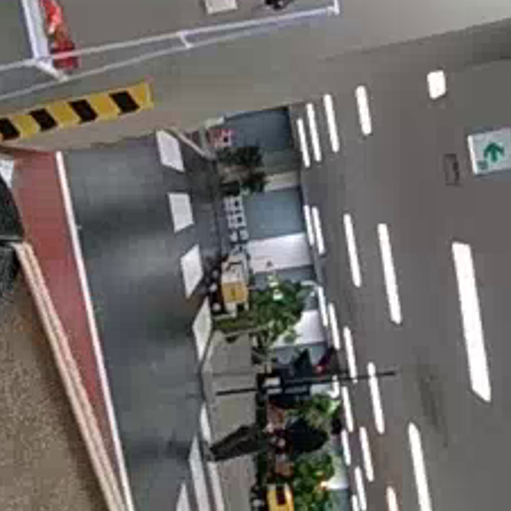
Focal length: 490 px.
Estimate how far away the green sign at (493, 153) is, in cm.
272.6
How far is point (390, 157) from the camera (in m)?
5.426
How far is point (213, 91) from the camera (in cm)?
209.5
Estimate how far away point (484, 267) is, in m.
3.495
